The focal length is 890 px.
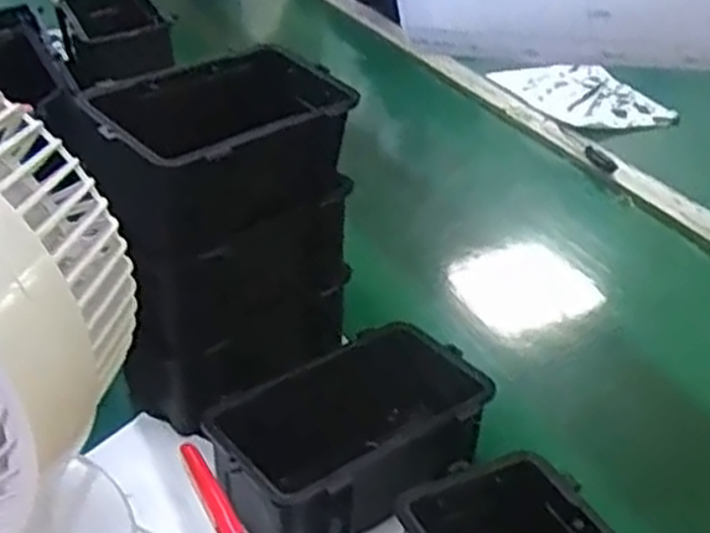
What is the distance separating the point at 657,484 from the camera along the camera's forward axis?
0.661 m

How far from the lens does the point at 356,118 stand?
2.508 meters

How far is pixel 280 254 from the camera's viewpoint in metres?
0.614

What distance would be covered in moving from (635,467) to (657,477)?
0.056 feet

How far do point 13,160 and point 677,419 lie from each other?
52.1cm

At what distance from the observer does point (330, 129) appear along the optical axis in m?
0.641

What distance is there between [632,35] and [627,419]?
1.216 ft

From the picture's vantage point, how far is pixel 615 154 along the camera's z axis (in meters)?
1.084

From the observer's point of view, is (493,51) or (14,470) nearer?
(14,470)

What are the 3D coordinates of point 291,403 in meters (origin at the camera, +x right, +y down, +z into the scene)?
(-0.043, 0.093, 0.598)

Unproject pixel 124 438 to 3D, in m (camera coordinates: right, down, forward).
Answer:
(-0.169, 0.126, 0.638)

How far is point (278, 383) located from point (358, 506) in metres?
0.095

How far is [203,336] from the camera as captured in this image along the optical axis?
2.088 ft

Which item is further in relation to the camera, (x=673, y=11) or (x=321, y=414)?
(x=321, y=414)

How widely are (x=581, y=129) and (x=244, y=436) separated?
0.739 meters

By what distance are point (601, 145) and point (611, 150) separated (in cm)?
1.5

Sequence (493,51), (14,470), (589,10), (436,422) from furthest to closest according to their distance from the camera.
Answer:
(436,422)
(493,51)
(589,10)
(14,470)

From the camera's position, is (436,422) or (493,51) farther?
(436,422)

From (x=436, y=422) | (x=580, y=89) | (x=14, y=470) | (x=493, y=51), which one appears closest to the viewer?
(x=14, y=470)

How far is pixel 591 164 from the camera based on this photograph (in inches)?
42.28

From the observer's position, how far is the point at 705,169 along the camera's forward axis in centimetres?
108.1

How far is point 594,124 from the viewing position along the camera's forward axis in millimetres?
1178

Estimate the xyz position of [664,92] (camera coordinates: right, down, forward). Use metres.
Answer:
(0.442, -0.248, 1.332)
